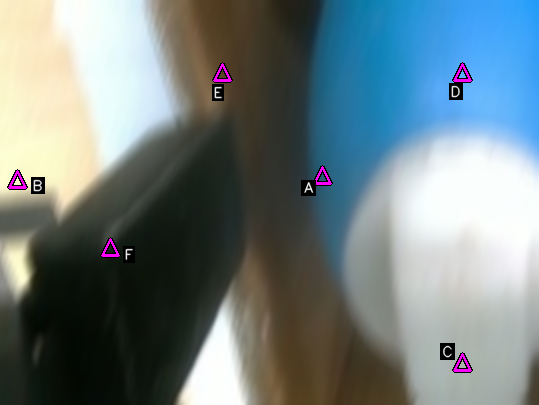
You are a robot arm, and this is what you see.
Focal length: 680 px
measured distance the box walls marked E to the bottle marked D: 4.9 cm.
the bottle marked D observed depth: 9.6 cm.
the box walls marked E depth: 12.8 cm.
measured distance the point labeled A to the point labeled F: 4.9 cm.
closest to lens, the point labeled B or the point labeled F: The point labeled F.
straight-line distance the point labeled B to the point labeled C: 31.1 cm.
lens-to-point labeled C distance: 8.2 cm.
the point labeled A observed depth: 11.5 cm.
